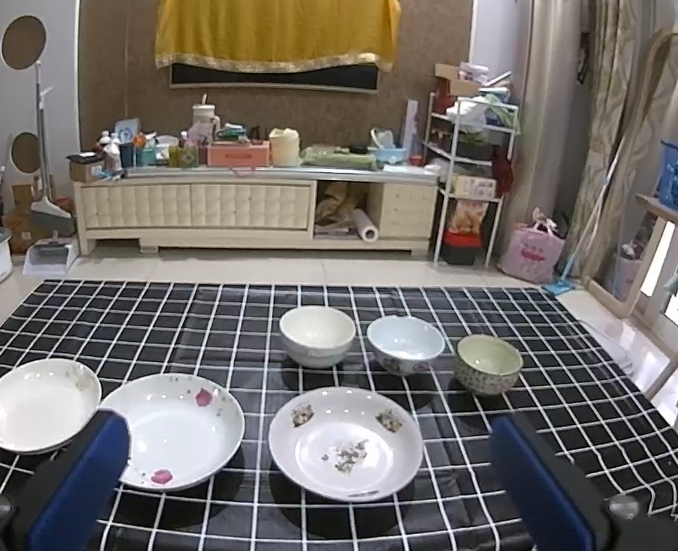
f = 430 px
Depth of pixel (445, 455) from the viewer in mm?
495
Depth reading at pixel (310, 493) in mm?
428
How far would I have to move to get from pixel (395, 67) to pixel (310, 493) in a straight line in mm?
2137
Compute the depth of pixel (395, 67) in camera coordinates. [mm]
2062
